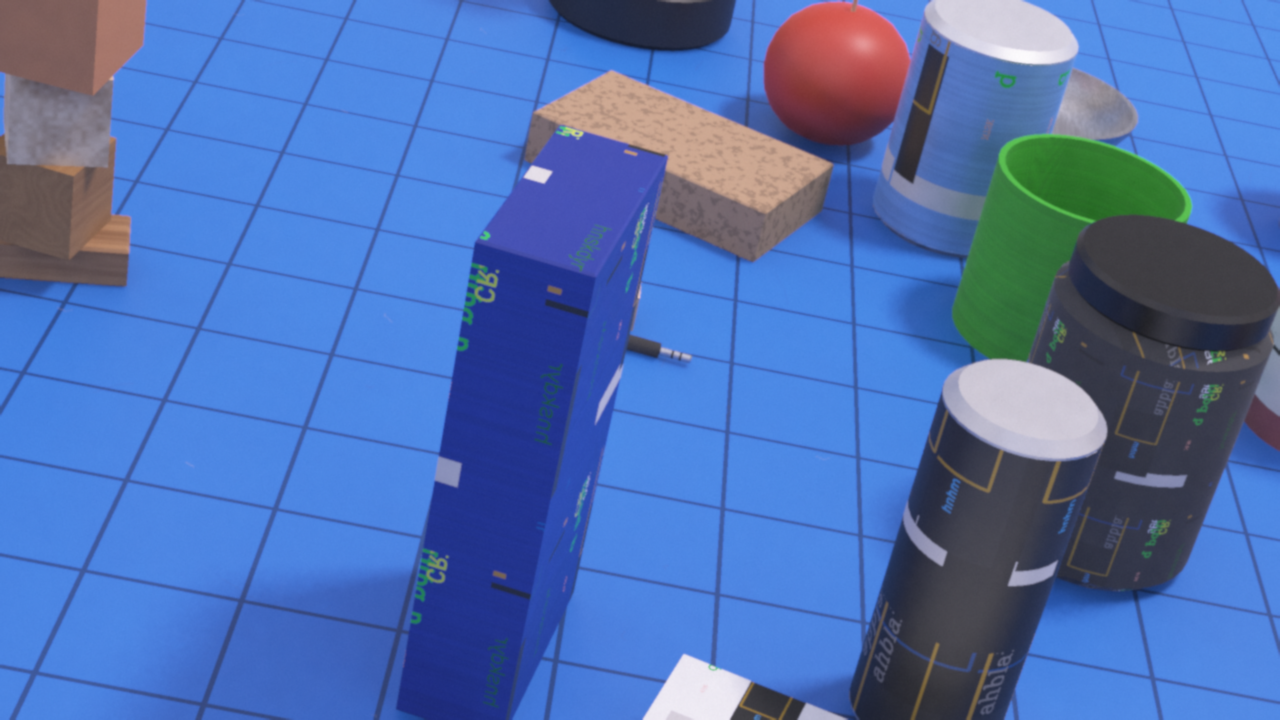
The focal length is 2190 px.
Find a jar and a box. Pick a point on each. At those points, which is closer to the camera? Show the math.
Jar: at (1155, 384), depth ~ 78.9 cm
Box: at (706, 166), depth ~ 102.8 cm
Compare the depths: 78.9 < 102.8
Closer: jar
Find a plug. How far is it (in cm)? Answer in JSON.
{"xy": [654, 349], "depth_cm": 92.3}
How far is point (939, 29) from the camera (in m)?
1.013
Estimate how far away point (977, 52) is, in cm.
100.1
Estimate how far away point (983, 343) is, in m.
0.980
